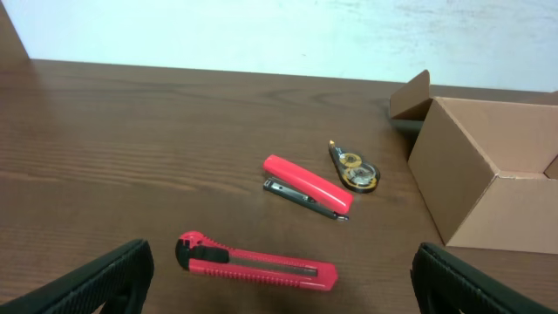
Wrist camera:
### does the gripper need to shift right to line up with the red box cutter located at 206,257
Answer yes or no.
no

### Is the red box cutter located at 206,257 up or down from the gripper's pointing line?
down

